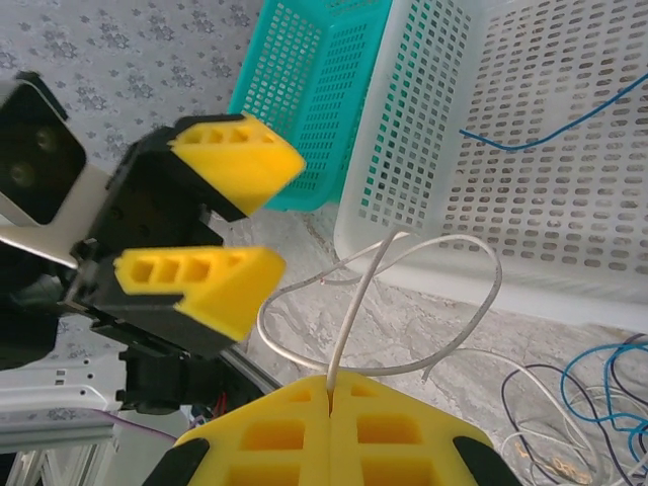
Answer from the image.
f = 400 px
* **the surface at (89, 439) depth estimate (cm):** 77.8
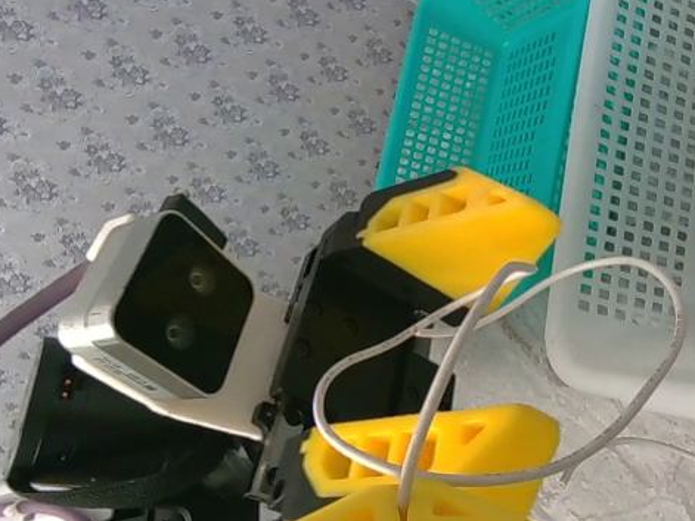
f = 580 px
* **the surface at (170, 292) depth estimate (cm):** 16.4
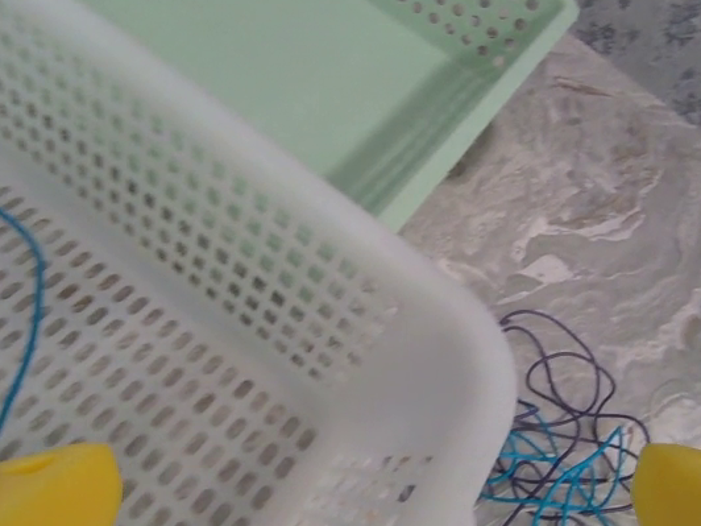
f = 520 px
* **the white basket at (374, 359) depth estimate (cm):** 20.7
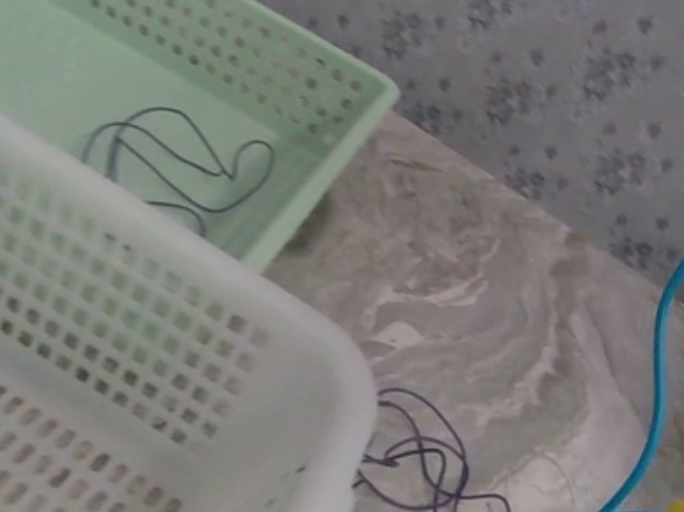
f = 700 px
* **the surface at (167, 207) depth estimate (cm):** 42.5
